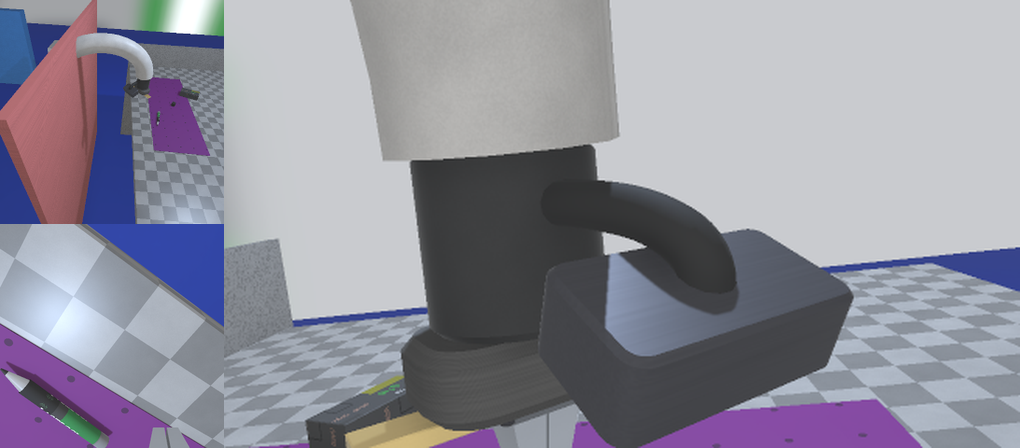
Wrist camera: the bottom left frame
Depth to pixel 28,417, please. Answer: ~241 millimeters
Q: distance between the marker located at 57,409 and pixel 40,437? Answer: ~54 millimeters
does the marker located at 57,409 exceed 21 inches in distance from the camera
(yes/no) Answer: No
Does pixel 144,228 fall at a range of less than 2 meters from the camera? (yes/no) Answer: Yes
